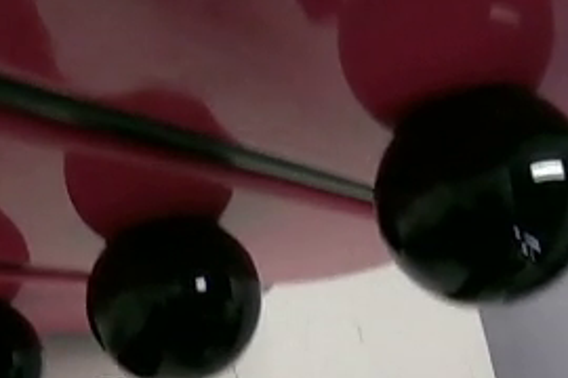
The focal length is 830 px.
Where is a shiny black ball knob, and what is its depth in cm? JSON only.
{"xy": [487, 177], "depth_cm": 10.2}
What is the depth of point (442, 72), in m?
0.105
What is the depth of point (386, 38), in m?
0.095
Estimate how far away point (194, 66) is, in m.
0.093
